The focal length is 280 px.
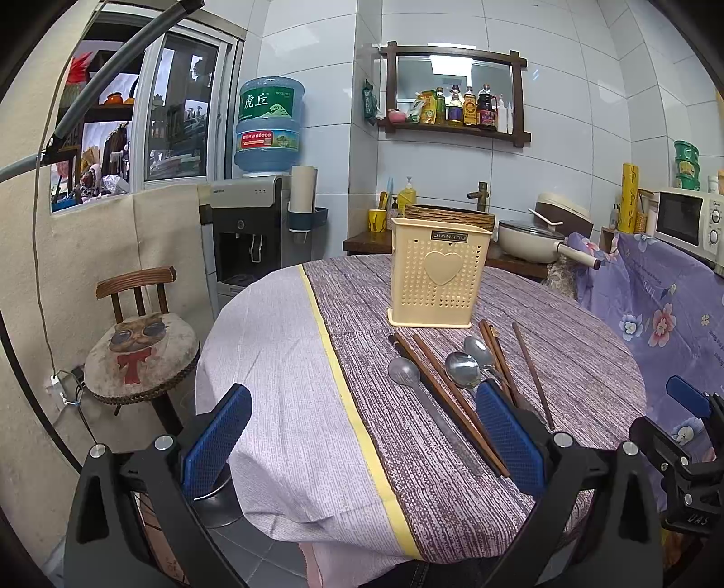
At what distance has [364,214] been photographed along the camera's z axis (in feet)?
4.11

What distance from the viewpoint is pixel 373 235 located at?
1195 mm

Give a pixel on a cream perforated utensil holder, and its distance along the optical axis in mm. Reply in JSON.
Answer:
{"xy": [440, 279], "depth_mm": 386}

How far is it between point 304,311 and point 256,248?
2.040 ft

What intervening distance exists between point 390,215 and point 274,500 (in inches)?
49.20

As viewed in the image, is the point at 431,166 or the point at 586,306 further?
the point at 431,166

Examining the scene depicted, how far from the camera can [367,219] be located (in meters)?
1.30

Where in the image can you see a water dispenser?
(258, 226)

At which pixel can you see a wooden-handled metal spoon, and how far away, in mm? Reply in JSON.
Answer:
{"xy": [462, 369], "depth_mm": 289}

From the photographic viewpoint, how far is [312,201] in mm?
900

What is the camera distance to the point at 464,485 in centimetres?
17.3

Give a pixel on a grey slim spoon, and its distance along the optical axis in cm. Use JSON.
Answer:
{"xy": [419, 398], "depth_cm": 27.2}

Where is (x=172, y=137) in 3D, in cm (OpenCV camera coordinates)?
(-73.0, -63.9, 73.0)

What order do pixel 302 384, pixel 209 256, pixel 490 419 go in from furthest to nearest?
pixel 209 256 > pixel 302 384 > pixel 490 419

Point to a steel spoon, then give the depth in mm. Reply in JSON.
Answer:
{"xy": [481, 351], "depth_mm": 328}

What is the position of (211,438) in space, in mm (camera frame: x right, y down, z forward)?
(-47, 42, 70)

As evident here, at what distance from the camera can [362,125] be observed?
3.384 ft

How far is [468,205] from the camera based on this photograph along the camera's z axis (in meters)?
1.27

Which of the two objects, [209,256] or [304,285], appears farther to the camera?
[209,256]

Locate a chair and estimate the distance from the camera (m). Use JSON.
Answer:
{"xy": [140, 348], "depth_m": 0.467}

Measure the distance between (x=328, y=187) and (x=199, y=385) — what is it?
95.4cm

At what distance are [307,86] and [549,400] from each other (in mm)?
1301

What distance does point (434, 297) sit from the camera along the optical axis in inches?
15.76
